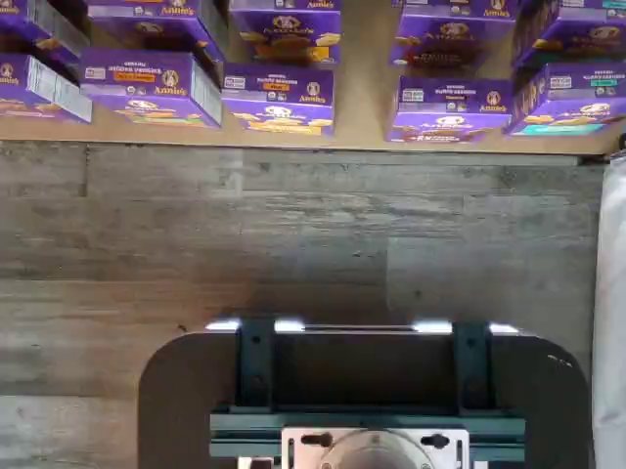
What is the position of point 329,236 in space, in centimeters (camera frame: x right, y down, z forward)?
(1.3, -1.4, 100.1)

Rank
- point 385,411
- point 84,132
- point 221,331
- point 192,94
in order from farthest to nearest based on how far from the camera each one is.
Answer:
point 84,132 > point 192,94 > point 221,331 > point 385,411

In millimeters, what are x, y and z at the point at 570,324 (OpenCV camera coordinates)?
(415, 133, 988)

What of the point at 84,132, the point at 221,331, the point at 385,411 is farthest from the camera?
the point at 84,132

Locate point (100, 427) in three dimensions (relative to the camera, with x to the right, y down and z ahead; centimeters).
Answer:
(-37.9, 31.3, 101.9)

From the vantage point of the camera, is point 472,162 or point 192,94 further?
point 472,162

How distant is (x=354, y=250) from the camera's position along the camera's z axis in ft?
3.280

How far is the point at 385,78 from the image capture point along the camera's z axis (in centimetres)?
92.3

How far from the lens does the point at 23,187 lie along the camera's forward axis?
1019mm

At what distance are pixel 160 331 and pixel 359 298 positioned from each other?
345 mm

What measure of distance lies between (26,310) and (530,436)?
32.66 inches

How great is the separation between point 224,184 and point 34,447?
56.0 cm

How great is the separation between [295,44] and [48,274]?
0.577m

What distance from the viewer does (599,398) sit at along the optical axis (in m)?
0.972

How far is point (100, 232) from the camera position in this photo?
1.017 metres

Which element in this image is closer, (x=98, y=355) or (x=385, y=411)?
(x=385, y=411)

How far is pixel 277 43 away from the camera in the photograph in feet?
2.747

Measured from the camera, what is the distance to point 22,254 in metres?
1.022

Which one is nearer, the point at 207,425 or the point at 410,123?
the point at 207,425

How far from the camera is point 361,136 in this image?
0.927 meters

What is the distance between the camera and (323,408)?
0.626 m

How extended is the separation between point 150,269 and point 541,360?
0.650m

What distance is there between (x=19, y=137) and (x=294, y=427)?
69.9cm
